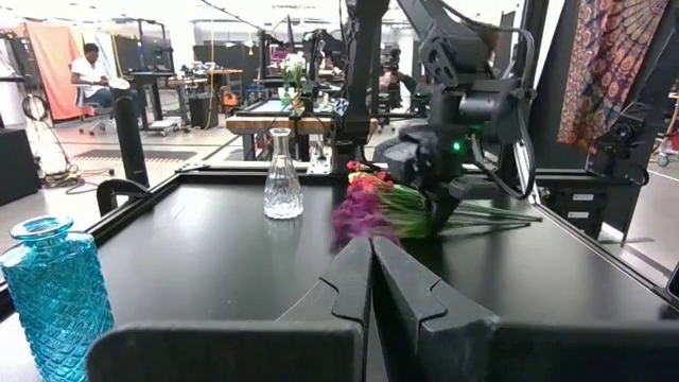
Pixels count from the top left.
At what distance from the camera does the spot at pixel x=436, y=101 appear?
A. 0.45 meters
B. 0.29 meters
Answer: A
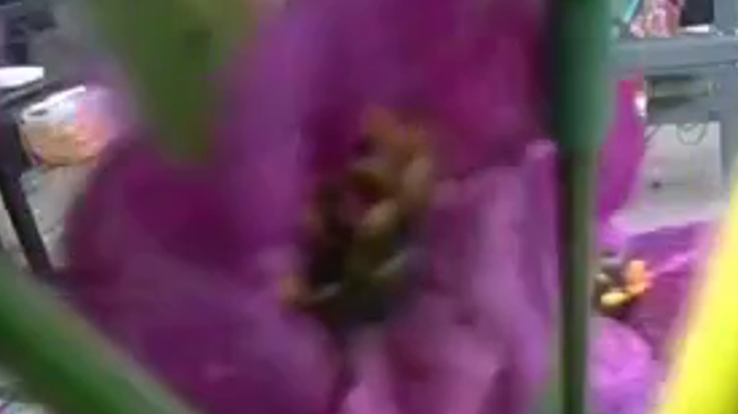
At what distance from the camera does the spot at pixel x=304, y=106 appear?
A. 0.08 meters
B. 0.05 meters
Answer: A
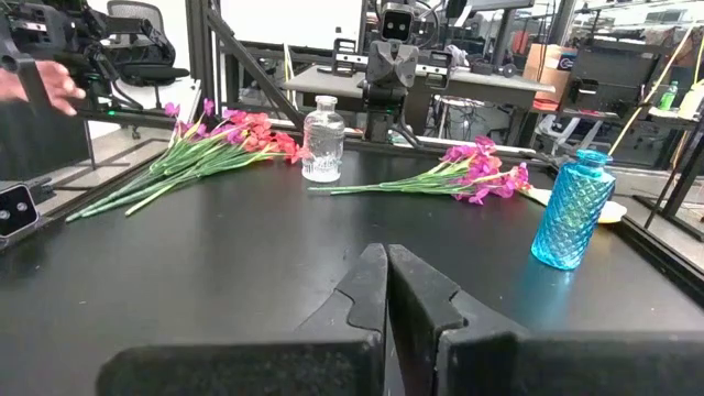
At what distance from the camera does the spot at pixel x=196, y=76 appear?
A. 0.70 meters
B. 0.47 meters
Answer: A
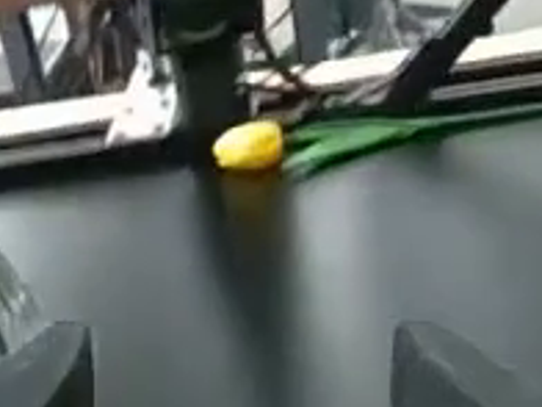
At what distance from the camera does the spot at pixel x=6, y=45 appear?
A. 1.77 meters
B. 1.22 meters
Answer: A
